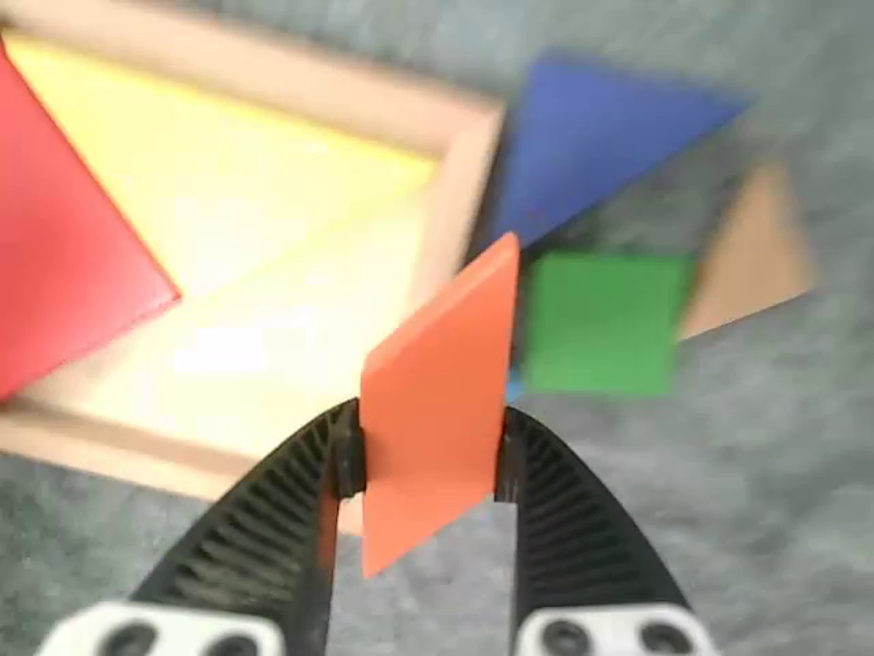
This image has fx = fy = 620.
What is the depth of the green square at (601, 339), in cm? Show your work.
Physical size ≈ 3.6 cm
Opposite edges: (600, 392), (605, 255)
Size in the image = sqrt((605 - 600)^2 + (392 - 255)^2) = 137 px
Depth = focal length * physical size / size in the image = 620 * 3.6 / 137 = 16.3 cm
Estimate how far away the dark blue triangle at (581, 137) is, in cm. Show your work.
Physical size ≈ 3.6 cm
Opposite edges: (534, 63), (616, 192)
Size in the image = sqrt((616 - 534)^2 + (192 - 63)^2) = 153 px
Depth = focal length * physical size / size in the image = 620 * 3.6 / 153 = 14.6 cm
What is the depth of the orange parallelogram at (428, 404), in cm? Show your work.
Physical size ≈ 2.7 cm
Opposite edges: (360, 397), (503, 412)
Size in the image = sqrt((503 - 360)^2 + (412 - 397)^2) = 144 px
Depth = focal length * physical size / size in the image = 620 * 2.7 / 144 = 11.6 cm
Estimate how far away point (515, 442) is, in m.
0.116
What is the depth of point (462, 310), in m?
0.107
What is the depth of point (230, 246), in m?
0.154
